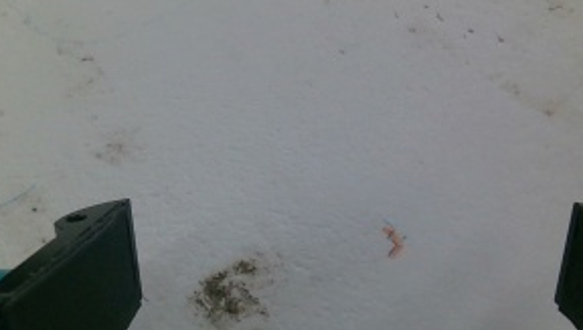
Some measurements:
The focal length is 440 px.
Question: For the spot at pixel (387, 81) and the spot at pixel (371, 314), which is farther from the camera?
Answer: spot at pixel (387, 81)

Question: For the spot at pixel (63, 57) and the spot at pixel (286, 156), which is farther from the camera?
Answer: spot at pixel (63, 57)

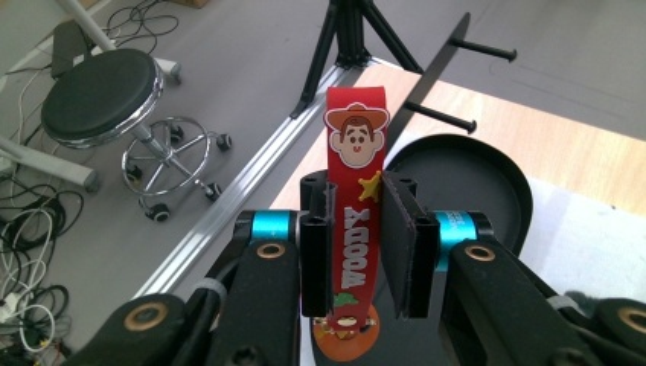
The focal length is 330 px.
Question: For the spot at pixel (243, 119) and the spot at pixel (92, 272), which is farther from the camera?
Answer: spot at pixel (243, 119)

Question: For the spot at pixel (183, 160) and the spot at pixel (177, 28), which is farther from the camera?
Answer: spot at pixel (177, 28)

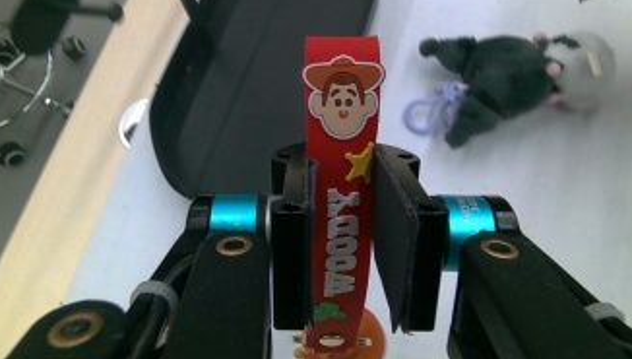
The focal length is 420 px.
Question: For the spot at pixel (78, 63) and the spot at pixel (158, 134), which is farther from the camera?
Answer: spot at pixel (78, 63)

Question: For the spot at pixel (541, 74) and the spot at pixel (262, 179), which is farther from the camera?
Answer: spot at pixel (262, 179)

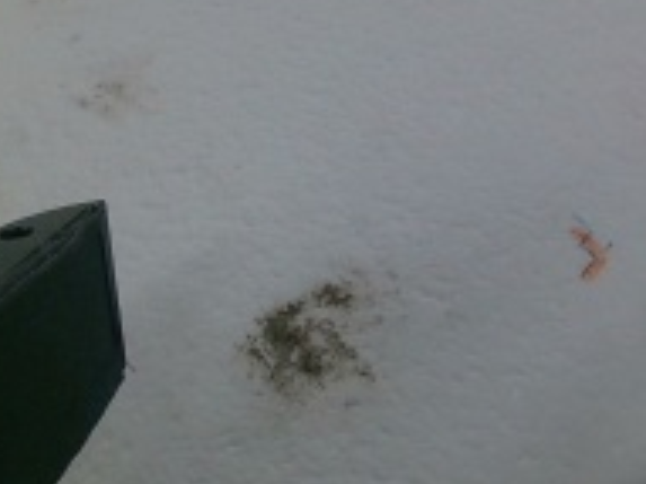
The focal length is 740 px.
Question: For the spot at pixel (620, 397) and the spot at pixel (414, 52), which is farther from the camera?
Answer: spot at pixel (414, 52)

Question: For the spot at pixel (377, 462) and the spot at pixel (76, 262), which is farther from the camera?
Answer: spot at pixel (377, 462)

